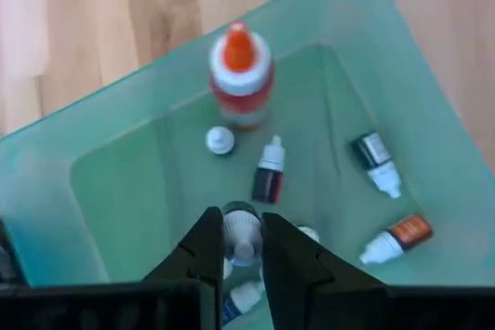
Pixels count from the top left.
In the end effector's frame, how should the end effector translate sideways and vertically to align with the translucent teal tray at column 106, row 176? 10.1 cm left, 3.3 cm down.
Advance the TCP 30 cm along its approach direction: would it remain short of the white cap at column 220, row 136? No.
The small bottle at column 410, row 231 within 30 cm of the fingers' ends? Yes.
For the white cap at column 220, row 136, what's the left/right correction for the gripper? 0.9 cm left.
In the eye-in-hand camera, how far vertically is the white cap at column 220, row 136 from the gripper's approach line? 0.2 cm up.
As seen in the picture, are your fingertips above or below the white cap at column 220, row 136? Below.
